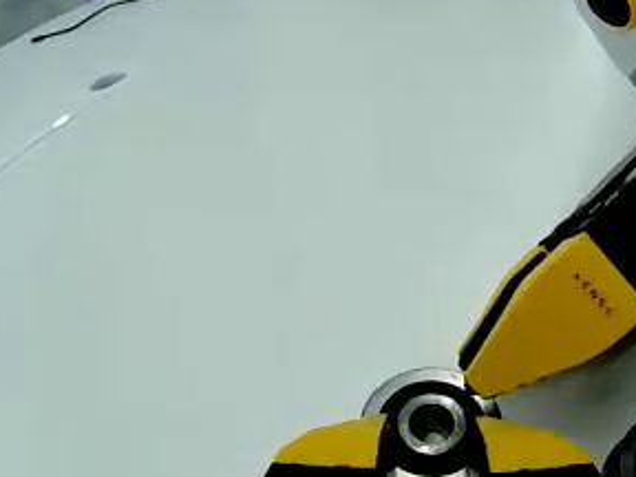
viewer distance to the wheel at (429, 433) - 127 millimeters
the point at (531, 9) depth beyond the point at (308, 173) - 204 millimeters
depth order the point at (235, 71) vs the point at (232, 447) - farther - The point at (235, 71)
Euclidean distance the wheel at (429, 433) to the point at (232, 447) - 67 millimeters
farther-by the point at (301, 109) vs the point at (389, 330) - 140 millimeters
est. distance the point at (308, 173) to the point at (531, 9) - 399 millimeters
